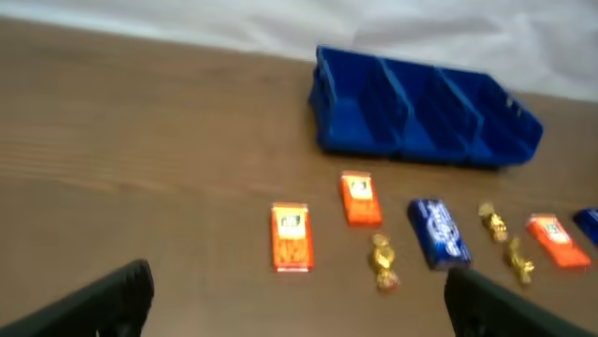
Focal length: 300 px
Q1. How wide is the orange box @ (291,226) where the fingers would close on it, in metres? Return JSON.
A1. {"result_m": 0.048}

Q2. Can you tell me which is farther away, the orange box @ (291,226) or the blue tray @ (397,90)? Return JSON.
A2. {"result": "blue tray"}

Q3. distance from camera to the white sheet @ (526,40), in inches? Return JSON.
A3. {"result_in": 31.5}

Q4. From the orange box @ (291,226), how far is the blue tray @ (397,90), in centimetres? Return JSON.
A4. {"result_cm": 31.3}

